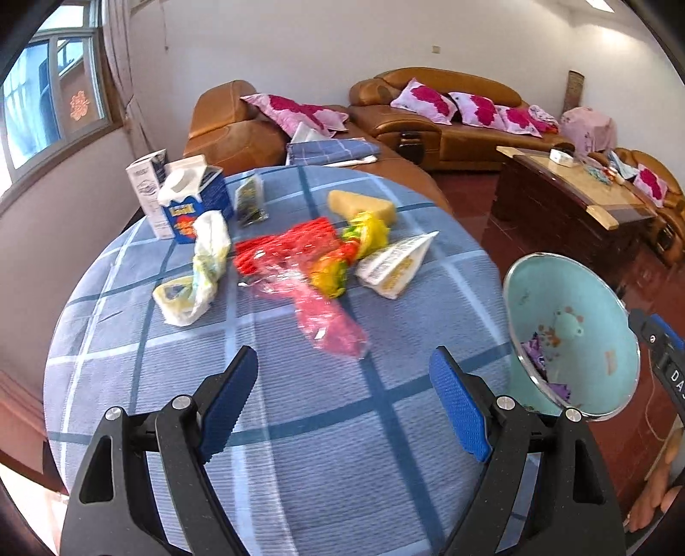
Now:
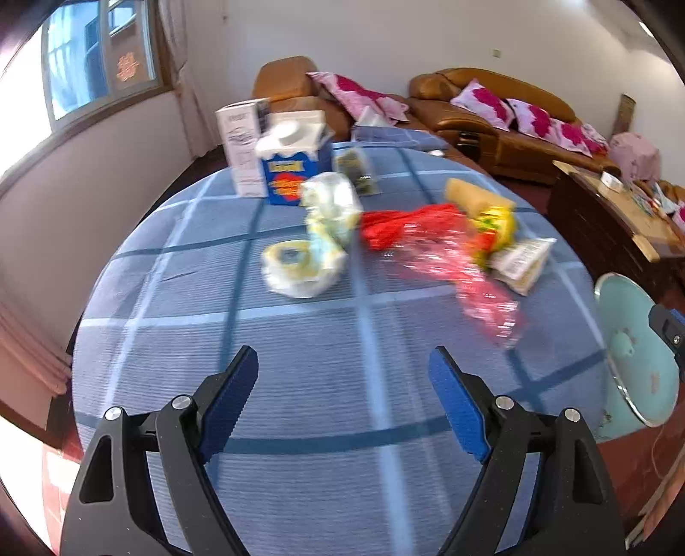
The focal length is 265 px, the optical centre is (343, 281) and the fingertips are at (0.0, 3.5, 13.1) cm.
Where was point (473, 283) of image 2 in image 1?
[302, 298]
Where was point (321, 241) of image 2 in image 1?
[198, 276]
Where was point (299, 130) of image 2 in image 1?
[185, 176]
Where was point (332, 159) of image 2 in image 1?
[231, 192]
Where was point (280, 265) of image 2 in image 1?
[163, 302]
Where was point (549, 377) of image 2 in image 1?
[408, 385]
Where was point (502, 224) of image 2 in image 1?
[362, 230]
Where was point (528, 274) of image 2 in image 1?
[398, 276]
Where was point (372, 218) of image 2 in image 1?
[244, 247]
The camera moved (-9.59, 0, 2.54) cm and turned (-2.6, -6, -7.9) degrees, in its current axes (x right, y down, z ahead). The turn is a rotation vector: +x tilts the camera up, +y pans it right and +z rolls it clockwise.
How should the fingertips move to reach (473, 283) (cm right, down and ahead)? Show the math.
Same point in image 1: (302, 298)
Lens distortion: too large to triangulate
Estimated depth ~ 16.1 cm
Right of the camera ~ 8.7 cm
Down from the camera ~ 0.1 cm
Offset = (right, down, depth) - fingertips = (8.7, 0.1, 16.1) - (0.0, 3.5, 13.1) = (8.7, -3.4, 3.0) cm
If I closed now, would that point be between the fingertips? no
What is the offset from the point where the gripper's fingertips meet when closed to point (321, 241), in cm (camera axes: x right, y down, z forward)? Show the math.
Same point in image 1: (198, 276)
Lens distortion: too large to triangulate
Estimated depth ~ 22.0 cm
Right of the camera = (x - centre x) * depth / focal length = (321 - 343) * 22.0 / 265 = -1.8 cm
Down from the camera = (y - centre y) * depth / focal length = (241 - 281) * 22.0 / 265 = -3.3 cm
Offset = (right, down, depth) - fingertips = (-1.8, -3.3, 22.0) - (0.0, 3.5, 13.1) = (-1.8, -6.8, 8.9) cm
If I closed now, would that point be between the fingertips? no
